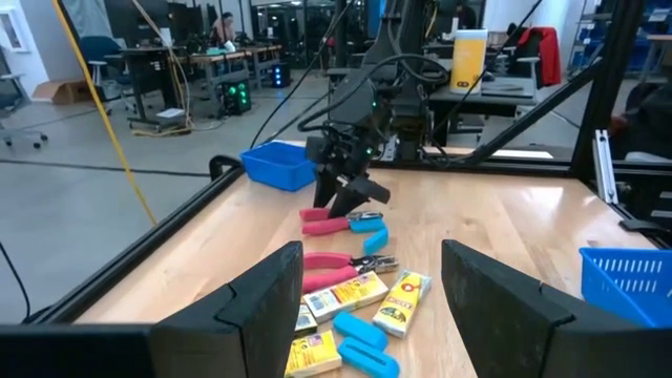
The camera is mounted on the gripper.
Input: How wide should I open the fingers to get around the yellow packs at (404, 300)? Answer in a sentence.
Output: Side to side, the width of the yellow packs at (404, 300) is about 3.4 cm.
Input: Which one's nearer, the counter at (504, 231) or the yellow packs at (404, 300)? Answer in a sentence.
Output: When the counter at (504, 231) and the yellow packs at (404, 300) are compared by distance to the camera, the closer is the yellow packs.
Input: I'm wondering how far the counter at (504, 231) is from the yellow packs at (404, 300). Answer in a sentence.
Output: The yellow packs at (404, 300) and the counter at (504, 231) are 24.4 cm apart.
